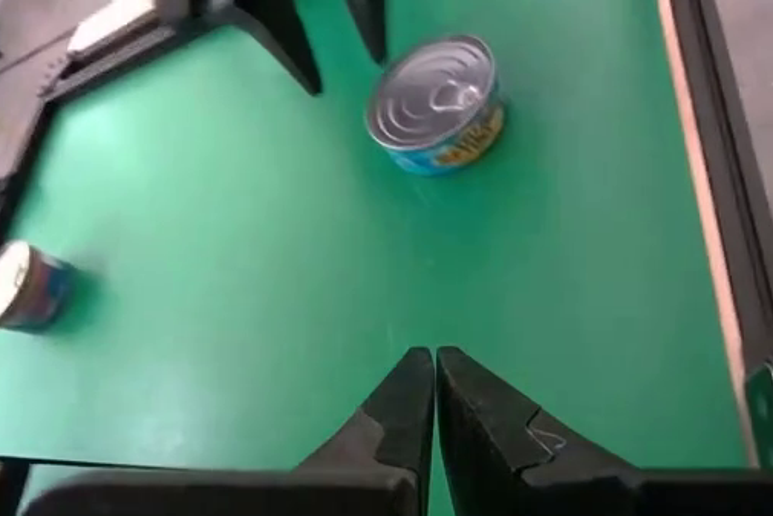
Not the length, the width: how wide is the can seen at (437,104), in cm? Number only.
8.3
need distance the can seen at (437,104) to the lid seen at (5,273)
Answer in cm. Number only.
43.7
As seen in the photo, which lies farther from the camera: the can seen at (437,104) or the lid seen at (5,273)?
lid
